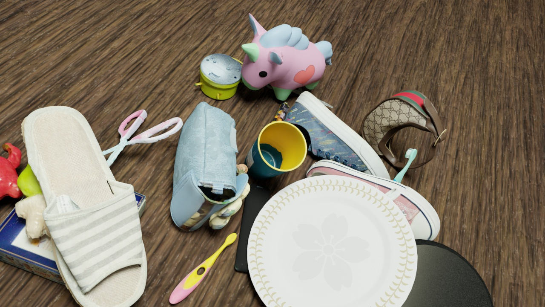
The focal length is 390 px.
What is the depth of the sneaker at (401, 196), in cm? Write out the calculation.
Edges: (315, 162), (438, 232)
Physical size across the view ≈ 23.6 cm
Size in the image = √((438 - 315)² + (232 - 162)²) = 142 px
Distance from the camera = focal length · physical size / size in the image = 390 · 23.6 / 142 = 64.8 cm
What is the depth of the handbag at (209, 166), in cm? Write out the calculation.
Edges: (205, 102), (193, 230)
Physical size across the view ≈ 20.2 cm
Size in the image = √((205 - 193)² + (230 - 102)²) = 129 px
Distance from the camera = focal length · physical size / size in the image = 390 · 20.2 / 129 = 61.1 cm
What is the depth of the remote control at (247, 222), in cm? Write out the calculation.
Edges: (261, 187), (236, 271)
Physical size across the view ≈ 14.0 cm
Size in the image = √((261 - 236)² + (271 - 187)²) = 88 px
Distance from the camera = focal length · physical size / size in the image = 390 · 14.0 / 88 = 62.0 cm
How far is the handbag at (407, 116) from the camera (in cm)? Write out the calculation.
Edges: (380, 102), (431, 159)
Physical size across the view ≈ 14.2 cm
Size in the image = √((431 - 380)² + (159 - 102)²) = 76 px
Distance from the camera = focal length · physical size / size in the image = 390 · 14.2 / 76 = 72.9 cm
